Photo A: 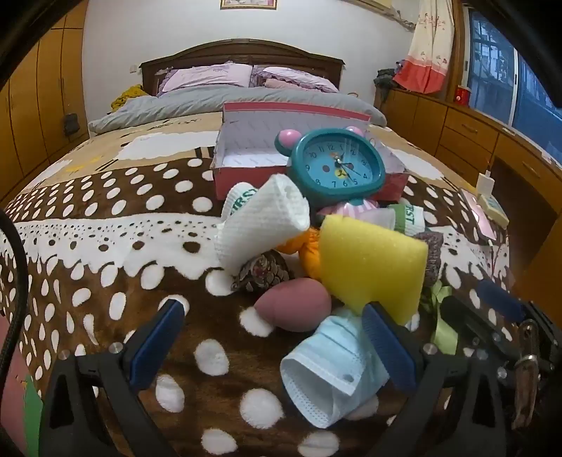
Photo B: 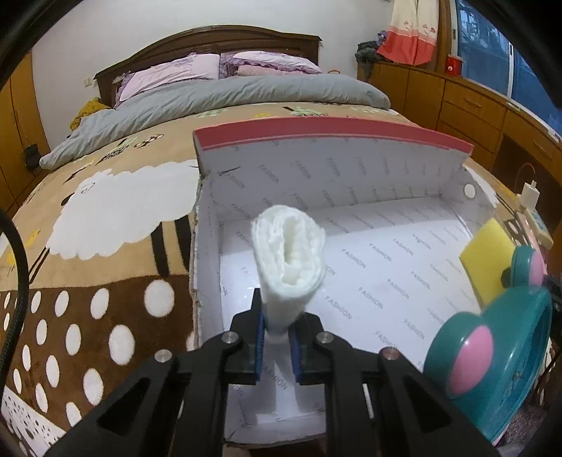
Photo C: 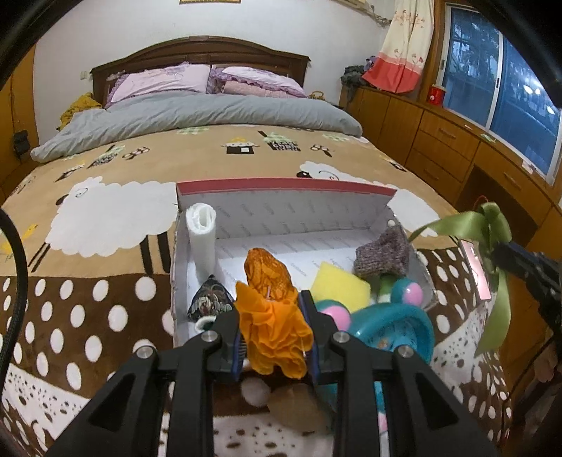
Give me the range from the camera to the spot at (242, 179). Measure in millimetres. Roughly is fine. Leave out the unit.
207
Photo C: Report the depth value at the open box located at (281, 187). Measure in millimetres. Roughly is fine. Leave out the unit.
226
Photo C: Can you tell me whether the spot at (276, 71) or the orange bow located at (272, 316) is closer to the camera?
orange bow located at (272, 316)
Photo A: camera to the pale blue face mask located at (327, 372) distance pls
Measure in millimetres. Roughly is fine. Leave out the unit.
90
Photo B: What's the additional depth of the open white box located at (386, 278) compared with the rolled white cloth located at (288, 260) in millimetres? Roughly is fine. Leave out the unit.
79
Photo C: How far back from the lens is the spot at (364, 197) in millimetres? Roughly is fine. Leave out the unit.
258
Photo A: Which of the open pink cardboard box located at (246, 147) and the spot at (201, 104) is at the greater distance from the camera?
spot at (201, 104)
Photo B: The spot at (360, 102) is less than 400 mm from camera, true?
no
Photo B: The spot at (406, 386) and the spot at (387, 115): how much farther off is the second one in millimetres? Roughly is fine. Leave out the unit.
594
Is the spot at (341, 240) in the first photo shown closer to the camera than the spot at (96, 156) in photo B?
yes
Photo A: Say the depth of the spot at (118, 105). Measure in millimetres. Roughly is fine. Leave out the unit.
1364
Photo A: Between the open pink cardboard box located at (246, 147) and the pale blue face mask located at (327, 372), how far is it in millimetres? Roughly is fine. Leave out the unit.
378
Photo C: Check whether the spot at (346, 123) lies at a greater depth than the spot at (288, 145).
yes
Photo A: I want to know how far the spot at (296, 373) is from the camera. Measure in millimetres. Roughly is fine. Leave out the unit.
99
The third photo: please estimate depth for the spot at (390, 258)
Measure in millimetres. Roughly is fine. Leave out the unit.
212
